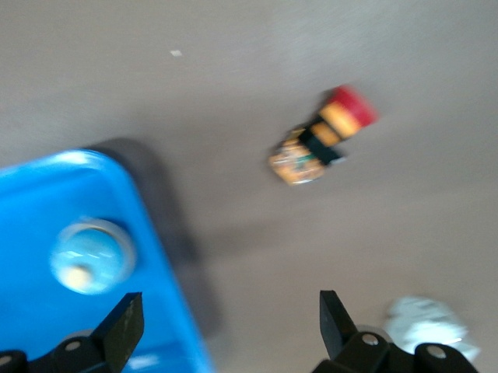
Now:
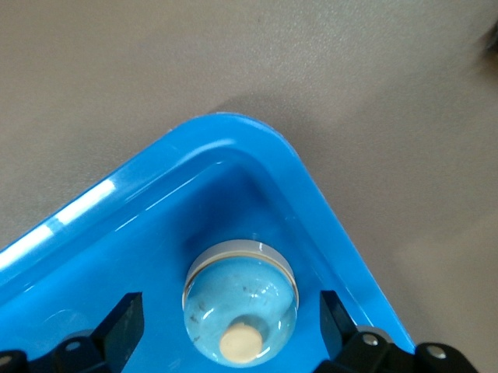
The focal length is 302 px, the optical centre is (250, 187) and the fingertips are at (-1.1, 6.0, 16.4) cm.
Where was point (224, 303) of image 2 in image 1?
[78, 254]
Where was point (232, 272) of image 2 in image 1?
[89, 239]
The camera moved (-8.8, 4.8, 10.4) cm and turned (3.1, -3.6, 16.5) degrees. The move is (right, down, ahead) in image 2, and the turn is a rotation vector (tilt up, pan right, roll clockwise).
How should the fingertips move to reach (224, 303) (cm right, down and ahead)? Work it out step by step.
In image 1: (78, 254)
Lens distortion: small
With the camera's turn undone = (78, 254) rotated by (-3.1, 3.6, -16.5) degrees = (127, 312)
Shift in x = 127 - 224 = -97 px
Pixels from centre = 127 - 250 = -123 px
Depth = (focal length * move right - pixels from centre * move ahead) / shift = (302 * (-8.8) - (-123) * 10.4) / (-97) = (-2657.6 - (-1279.2)) / (-97) = -1378.4 / (-97) = 14.2 cm
Right of the camera = (x - centre x) * depth / focal length = (224 - 250) * 14.2 / 302 = -1.2 cm
Down from the camera = (y - centre y) * depth / focal length = (303 - 187) * 14.2 / 302 = 5.5 cm
Offset = (right, down, depth) - fingertips = (-1.2, 5.5, 14.2) - (-1.1, 6.0, 16.4) = (-0.1, -0.5, -2.2) cm
Would the fingertips close on that exact spot? yes
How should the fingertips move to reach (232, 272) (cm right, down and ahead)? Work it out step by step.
In image 1: (89, 239)
Lens distortion: small
With the camera's turn undone = (89, 239) rotated by (-3.1, 3.6, -16.5) degrees = (133, 295)
Shift in x = 133 - 232 = -99 px
Pixels from centre = 133 - 250 = -117 px
Depth = (focal length * move right - pixels from centre * move ahead) / shift = (302 * (-8.8) - (-117) * 10.4) / (-99) = (-2657.6 - (-1216.8)) / (-99) = -1440.8 / (-99) = 14.6 cm
Right of the camera = (x - centre x) * depth / focal length = (232 - 250) * 14.6 / 302 = -0.9 cm
Down from the camera = (y - centre y) * depth / focal length = (272 - 187) * 14.6 / 302 = 4.1 cm
Offset = (right, down, depth) - fingertips = (-0.9, 4.1, 14.6) - (-1.1, 6.0, 16.4) = (0.2, -1.9, -1.8) cm
Would the fingertips close on that exact spot? no
